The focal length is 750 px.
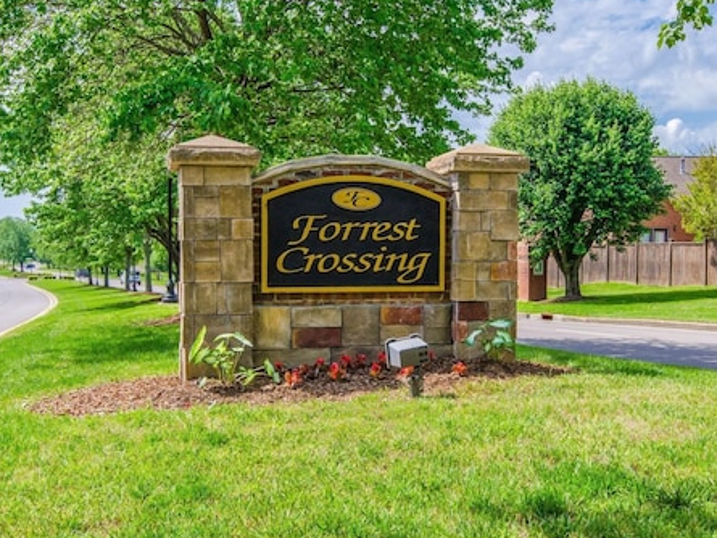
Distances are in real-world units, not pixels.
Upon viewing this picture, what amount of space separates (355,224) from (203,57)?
4.60 meters

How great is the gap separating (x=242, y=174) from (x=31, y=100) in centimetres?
614

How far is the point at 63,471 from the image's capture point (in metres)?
4.57

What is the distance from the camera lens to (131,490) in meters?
4.14

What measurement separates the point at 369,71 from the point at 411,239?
4068 mm

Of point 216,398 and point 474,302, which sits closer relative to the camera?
point 216,398

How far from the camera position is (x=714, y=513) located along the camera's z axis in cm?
366

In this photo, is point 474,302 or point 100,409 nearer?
point 100,409

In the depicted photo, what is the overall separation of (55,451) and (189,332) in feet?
8.26

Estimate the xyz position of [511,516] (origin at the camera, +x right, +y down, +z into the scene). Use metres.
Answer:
(0.76, 1.22, 3.67)

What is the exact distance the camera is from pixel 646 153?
82.3ft

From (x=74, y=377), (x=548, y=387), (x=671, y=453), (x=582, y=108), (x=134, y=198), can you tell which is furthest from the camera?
(x=582, y=108)

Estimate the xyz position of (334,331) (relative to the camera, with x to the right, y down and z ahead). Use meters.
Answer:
(-0.26, 0.67, 7.97)

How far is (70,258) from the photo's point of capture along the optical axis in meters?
48.4

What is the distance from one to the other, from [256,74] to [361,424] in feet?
24.3

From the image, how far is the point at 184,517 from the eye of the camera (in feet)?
12.1

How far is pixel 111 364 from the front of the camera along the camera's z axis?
997 centimetres

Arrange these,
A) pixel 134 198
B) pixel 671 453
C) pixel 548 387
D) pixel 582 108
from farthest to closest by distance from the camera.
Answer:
1. pixel 582 108
2. pixel 134 198
3. pixel 548 387
4. pixel 671 453

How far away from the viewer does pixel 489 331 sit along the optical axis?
8.24 meters

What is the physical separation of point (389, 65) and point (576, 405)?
7005mm

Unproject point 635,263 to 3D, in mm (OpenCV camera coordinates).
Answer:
(12207, -238, 33078)

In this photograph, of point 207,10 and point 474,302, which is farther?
point 207,10

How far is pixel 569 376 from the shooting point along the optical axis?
25.5ft
